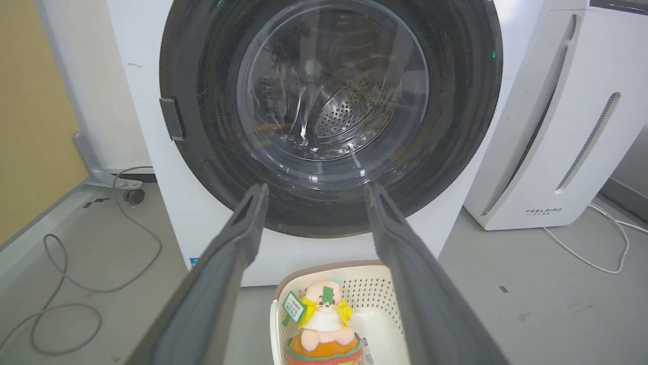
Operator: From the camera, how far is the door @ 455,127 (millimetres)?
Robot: 387 millimetres.
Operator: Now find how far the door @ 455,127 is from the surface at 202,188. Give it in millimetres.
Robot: 446 millimetres.
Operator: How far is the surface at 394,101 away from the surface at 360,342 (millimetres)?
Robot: 460 millimetres.
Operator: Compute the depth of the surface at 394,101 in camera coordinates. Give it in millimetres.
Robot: 428 millimetres.
